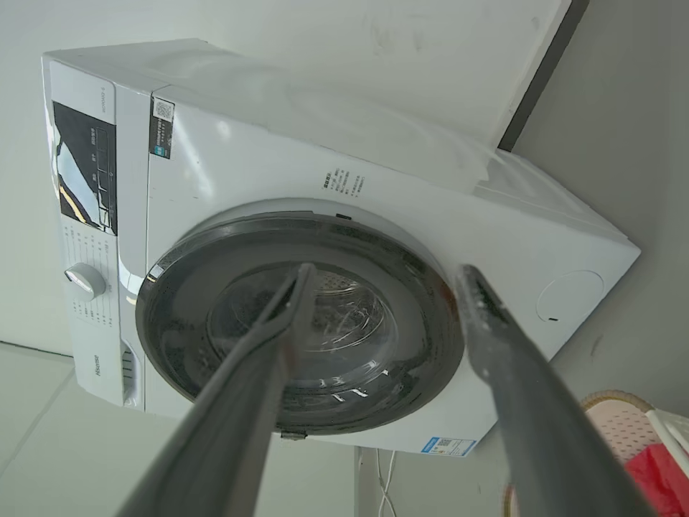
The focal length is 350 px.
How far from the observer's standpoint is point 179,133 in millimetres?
429

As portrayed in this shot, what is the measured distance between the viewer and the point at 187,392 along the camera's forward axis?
63.8 cm

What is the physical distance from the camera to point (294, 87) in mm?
698

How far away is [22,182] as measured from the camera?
1.113 meters

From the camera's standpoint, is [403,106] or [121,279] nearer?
[121,279]

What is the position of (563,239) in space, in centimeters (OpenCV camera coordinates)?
(32.5, -2.9, 49.5)

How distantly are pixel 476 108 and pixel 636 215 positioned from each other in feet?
1.864

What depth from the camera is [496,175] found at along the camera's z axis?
0.618 m

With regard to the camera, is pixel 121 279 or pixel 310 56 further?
pixel 310 56

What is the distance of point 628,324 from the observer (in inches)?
21.09

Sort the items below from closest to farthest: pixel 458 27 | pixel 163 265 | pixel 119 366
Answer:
1. pixel 163 265
2. pixel 119 366
3. pixel 458 27

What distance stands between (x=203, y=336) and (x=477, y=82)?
0.922m

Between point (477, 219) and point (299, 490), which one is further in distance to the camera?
point (299, 490)

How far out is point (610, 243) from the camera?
0.500 metres

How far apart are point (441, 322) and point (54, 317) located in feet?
4.985

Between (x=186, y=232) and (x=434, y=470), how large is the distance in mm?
989

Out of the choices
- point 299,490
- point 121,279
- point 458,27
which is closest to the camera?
point 121,279

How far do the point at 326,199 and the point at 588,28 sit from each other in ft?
2.830

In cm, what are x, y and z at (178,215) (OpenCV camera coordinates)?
(-21.5, -5.6, 48.6)

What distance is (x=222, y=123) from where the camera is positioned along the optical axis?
420 mm

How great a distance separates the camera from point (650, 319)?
19.64 inches

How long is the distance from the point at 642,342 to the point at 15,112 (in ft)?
5.047

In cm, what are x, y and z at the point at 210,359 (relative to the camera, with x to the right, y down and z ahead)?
(-22.3, 16.9, 62.2)
